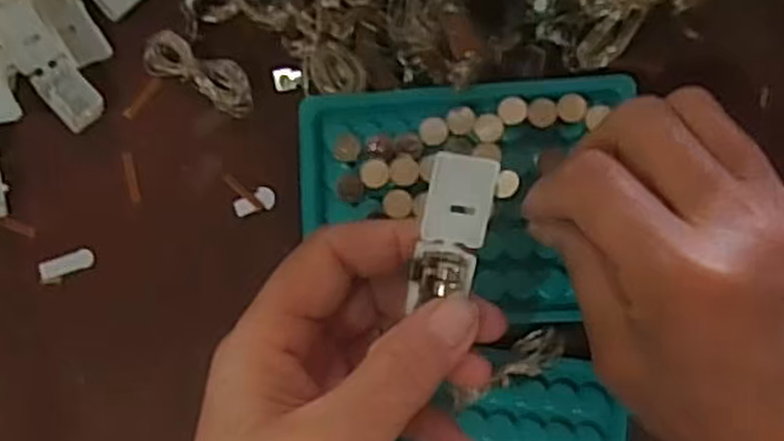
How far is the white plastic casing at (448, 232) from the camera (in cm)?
24.1
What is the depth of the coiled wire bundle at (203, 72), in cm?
33.4
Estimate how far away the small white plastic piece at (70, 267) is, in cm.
33.6
